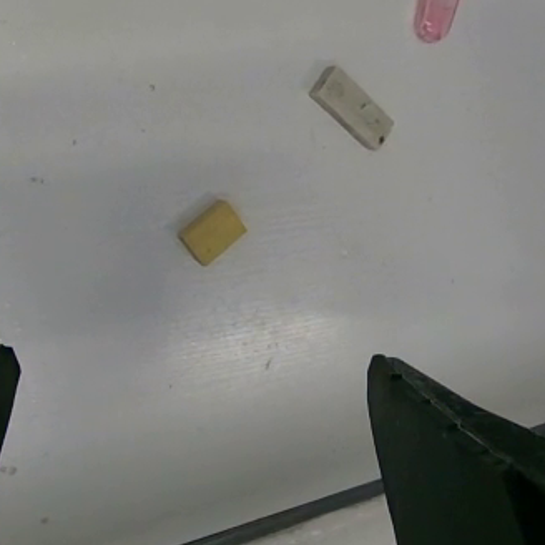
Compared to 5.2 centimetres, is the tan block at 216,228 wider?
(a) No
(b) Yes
a
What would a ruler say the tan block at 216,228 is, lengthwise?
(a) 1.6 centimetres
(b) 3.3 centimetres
b
